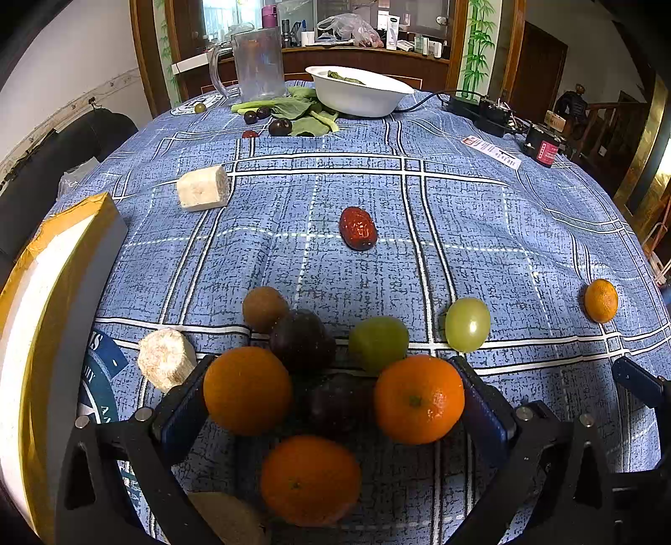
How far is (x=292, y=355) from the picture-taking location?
0.10 m

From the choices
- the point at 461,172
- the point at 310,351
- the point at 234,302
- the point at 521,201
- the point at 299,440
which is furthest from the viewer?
the point at 461,172

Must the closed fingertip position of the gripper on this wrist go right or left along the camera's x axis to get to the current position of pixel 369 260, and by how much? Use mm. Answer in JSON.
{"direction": "right", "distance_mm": 21}

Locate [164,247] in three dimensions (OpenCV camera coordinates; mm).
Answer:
(-123, -25, 156)

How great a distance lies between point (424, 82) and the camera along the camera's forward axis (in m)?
0.75

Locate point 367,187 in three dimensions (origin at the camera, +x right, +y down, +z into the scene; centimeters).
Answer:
(2.6, -7.4, 19.1)

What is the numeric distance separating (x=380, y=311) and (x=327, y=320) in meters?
0.03

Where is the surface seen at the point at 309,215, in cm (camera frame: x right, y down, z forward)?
(-1.7, -4.5, 17.0)

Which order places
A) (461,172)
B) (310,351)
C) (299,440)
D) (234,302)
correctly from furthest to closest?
(461,172) > (234,302) > (310,351) > (299,440)

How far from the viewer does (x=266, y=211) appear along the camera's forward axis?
17.2cm

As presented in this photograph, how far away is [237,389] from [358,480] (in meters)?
0.05

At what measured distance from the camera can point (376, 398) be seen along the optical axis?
0.09 m

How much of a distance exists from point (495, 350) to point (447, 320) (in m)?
0.04

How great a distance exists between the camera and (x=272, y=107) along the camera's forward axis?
31.2cm

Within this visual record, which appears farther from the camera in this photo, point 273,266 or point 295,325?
point 273,266

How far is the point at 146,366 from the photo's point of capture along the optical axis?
3.67 inches

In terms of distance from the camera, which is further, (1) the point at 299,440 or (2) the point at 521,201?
(2) the point at 521,201

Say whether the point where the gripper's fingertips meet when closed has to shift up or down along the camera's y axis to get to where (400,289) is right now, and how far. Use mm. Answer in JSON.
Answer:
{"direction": "up", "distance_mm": 31}

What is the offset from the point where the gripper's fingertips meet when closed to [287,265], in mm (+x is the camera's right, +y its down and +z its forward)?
(-26, -44, 17)

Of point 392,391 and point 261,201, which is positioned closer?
point 392,391

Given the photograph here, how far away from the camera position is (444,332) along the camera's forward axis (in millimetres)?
121

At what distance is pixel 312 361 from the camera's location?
9.7 cm

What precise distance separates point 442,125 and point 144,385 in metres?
0.42

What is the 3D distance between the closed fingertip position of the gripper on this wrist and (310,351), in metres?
0.04

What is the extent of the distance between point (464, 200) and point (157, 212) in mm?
263

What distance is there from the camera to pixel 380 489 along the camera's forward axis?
79 mm

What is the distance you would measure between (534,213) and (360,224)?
0.15 m
